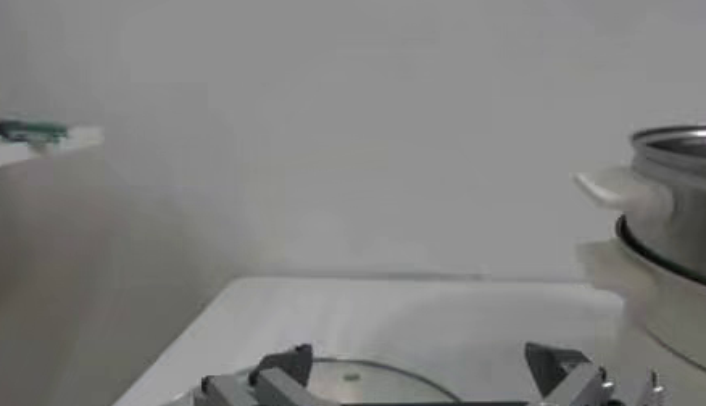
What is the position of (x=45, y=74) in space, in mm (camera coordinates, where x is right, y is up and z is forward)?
(-389, 162, 710)

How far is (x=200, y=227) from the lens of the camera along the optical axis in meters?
0.734

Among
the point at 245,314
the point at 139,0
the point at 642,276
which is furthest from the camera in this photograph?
the point at 139,0

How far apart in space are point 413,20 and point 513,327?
1.218 ft

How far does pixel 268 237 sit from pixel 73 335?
0.346 meters

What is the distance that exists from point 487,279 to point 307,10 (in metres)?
0.406

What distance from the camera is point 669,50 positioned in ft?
1.952

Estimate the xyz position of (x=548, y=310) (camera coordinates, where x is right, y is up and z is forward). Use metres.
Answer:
(0.227, -0.124, 0.593)

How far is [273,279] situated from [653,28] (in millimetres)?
560

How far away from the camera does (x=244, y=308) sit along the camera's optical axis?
0.633 meters

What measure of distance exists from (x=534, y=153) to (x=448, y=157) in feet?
0.347

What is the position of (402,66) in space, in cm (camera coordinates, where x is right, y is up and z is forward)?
(6.0, 16.3, 64.4)

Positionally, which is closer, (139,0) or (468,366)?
(468,366)

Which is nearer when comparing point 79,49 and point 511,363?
point 511,363

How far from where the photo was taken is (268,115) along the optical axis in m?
0.682

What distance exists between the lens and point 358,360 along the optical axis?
507 millimetres

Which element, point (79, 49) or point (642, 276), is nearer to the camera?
point (642, 276)

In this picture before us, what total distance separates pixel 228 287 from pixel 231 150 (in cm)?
17.7

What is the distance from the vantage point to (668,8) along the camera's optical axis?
0.584 meters

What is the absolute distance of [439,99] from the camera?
64.7cm

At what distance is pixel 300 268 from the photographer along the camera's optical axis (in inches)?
28.67

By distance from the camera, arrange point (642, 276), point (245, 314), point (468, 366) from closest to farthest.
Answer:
point (642, 276)
point (468, 366)
point (245, 314)

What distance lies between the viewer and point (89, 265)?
2.529 feet
